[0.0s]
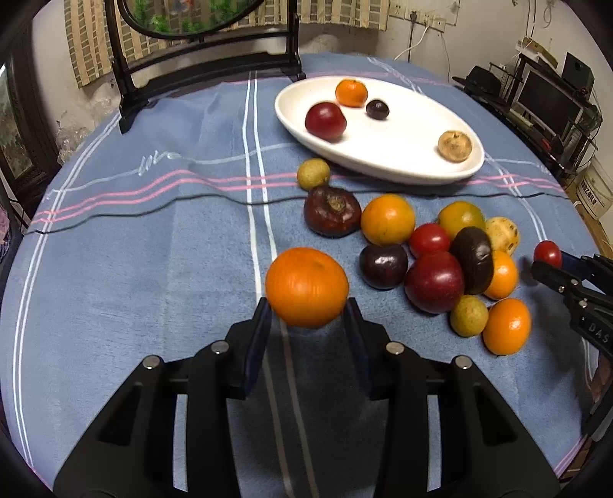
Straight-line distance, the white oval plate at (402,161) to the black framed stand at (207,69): 15.4 in.
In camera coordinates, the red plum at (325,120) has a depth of 7.9 in.
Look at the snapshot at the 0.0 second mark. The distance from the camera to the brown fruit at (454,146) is 7.9 in.
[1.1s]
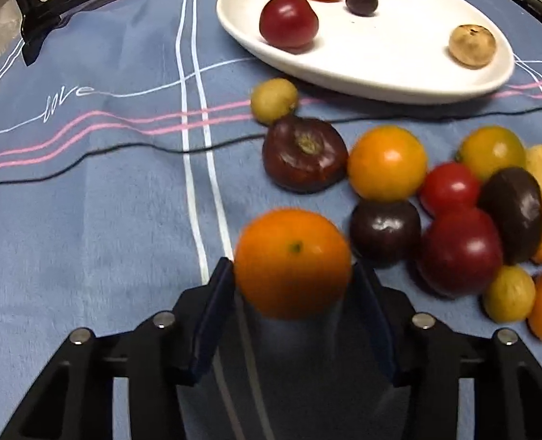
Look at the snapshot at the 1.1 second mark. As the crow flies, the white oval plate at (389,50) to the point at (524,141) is 4.9 in.
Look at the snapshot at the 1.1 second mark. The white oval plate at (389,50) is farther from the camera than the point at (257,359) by 3.1 in.
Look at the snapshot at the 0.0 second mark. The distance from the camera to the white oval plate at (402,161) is 8.5 in.
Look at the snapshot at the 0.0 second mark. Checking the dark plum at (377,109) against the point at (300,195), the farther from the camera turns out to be the dark plum at (377,109).
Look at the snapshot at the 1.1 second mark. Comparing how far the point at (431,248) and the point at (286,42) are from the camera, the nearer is the point at (431,248).
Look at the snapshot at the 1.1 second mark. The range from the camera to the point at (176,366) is 2.7 in.
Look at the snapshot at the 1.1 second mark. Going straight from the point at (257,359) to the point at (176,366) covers 1.9 in.
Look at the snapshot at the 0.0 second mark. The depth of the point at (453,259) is 4.7 in.
